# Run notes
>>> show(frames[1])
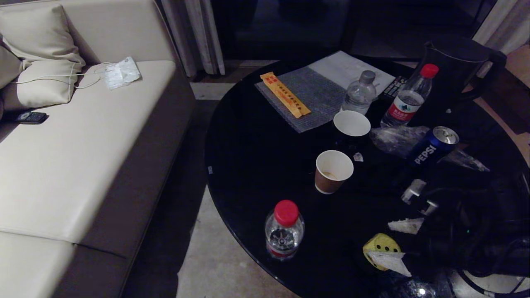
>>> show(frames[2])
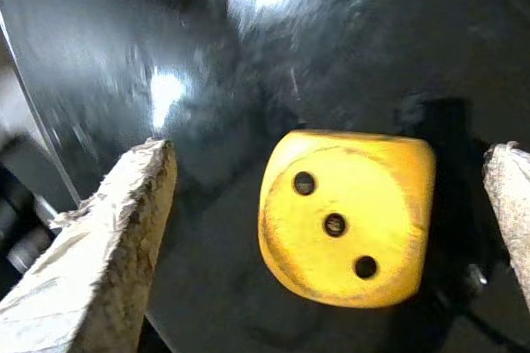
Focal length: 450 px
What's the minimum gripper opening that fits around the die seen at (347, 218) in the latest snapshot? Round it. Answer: 5 cm.
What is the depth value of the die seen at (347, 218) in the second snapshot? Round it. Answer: 12 cm.
